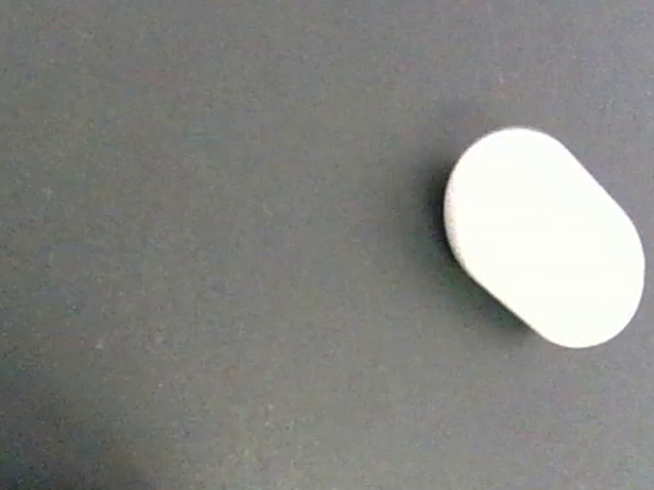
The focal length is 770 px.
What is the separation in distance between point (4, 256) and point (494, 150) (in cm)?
11.7

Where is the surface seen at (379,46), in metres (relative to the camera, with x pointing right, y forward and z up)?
(0.011, 0.183, 0.044)

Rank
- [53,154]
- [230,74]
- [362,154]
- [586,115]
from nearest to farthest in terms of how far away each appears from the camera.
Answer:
[53,154]
[230,74]
[362,154]
[586,115]

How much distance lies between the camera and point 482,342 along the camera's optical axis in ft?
0.644

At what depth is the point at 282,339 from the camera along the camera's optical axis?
0.152 metres

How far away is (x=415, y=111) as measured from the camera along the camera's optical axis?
0.189m

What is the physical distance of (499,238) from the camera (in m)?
0.189

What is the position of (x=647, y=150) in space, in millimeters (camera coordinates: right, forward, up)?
(97, 264, 28)

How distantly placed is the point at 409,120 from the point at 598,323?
7.0 cm

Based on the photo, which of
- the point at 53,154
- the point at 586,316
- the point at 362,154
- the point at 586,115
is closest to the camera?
the point at 53,154

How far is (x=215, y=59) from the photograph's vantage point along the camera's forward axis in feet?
0.490

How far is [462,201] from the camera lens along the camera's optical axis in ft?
0.618

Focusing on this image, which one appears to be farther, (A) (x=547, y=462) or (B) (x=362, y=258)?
(A) (x=547, y=462)

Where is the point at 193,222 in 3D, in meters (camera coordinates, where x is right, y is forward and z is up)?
(-0.025, 0.141, 0.004)

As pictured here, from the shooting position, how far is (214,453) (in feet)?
0.451

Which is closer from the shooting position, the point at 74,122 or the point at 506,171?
the point at 74,122

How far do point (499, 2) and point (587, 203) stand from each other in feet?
0.192

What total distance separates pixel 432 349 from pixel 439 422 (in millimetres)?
17

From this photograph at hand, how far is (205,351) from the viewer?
0.455 feet

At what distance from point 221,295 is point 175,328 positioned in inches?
0.48

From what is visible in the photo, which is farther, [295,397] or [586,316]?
[586,316]

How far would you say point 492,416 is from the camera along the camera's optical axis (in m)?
0.196

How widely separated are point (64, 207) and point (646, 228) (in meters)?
0.193
